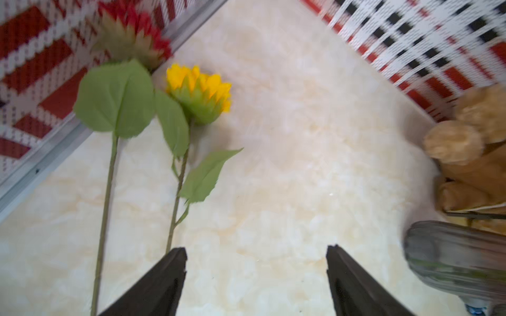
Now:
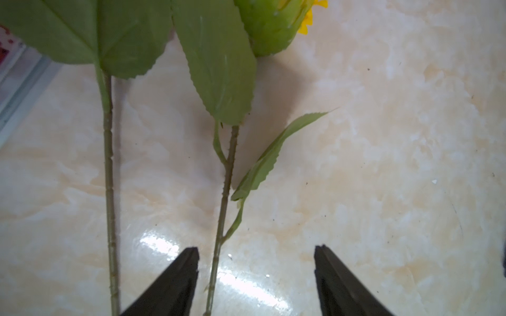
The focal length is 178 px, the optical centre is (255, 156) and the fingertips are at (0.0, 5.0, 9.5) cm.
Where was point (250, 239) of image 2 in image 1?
[199, 237]
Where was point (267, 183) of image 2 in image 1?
[211, 198]
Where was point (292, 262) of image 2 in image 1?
[231, 255]
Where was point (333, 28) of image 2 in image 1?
[248, 108]
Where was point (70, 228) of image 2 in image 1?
[76, 228]
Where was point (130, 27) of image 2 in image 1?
[133, 115]
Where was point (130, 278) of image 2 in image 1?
[111, 265]
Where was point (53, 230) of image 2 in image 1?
[64, 230]
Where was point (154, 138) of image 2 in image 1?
[138, 171]
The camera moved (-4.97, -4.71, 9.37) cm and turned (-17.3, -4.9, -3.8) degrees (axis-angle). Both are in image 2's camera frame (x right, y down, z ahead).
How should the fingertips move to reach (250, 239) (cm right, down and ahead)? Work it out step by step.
Same point in image 1: (199, 237)
Lens distortion: small
With the camera's turn undone = (199, 237) rotated by (17.3, 4.9, 3.8) degrees = (216, 174)
Parallax in y = 174 - 239 = -65 px
Pixels from centre = 174 - 156 = 18 px
Depth = (focal length * move down - pixels from centre * move ahead) / parallax = (178 * (-4.71) - 18 * 9.37) / (-65) = (-838.38 - 168.66) / (-65) = -1007.04 / (-65) = 15.5 cm
Right of the camera ~ -0.4 cm
Down from the camera ~ 6.8 cm
Offset = (right, down, depth) - fingertips = (-0.4, 6.8, 15.5) - (0.0, 5.0, 9.5) = (-0.4, 1.8, 6.0) cm
Is that point where the fingertips would close? no
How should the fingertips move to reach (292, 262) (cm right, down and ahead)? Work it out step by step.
Same point in image 1: (231, 255)
Lens distortion: small
With the camera's turn undone = (231, 255) rotated by (17.3, 4.9, 3.8) degrees = (244, 192)
Parallax in y = 192 - 262 = -70 px
Pixels from centre = 192 - 156 = 36 px
Depth = (focal length * move down - pixels from centre * move ahead) / parallax = (178 * (-4.71) - 36 * 9.37) / (-70) = (-838.38 - 337.32) / (-70) = -1175.7 / (-70) = 16.8 cm
Right of the camera ~ 3.5 cm
Down from the camera ~ 9.4 cm
Offset = (right, down, depth) - fingertips = (3.5, 9.4, 16.8) - (0.0, 5.0, 9.5) = (3.5, 4.4, 7.3) cm
Is that point where the fingertips would close? no
